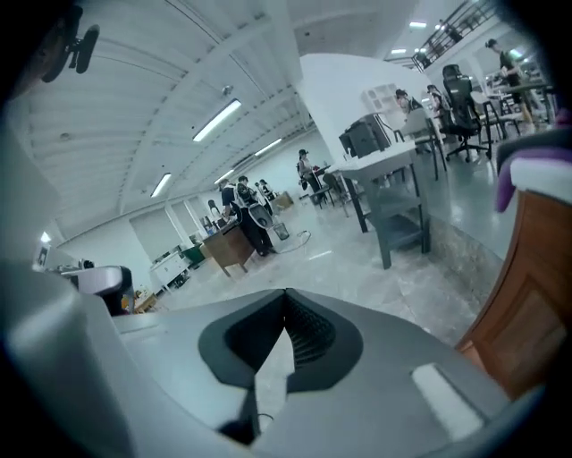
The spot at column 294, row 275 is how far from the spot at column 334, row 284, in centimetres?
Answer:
around 48.0 cm
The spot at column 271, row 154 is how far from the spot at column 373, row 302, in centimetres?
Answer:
around 494.2 cm
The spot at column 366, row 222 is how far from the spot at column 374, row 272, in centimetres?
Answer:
around 87.6 cm
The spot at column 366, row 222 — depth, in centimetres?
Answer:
around 158.4 cm
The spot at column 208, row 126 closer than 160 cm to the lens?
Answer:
no
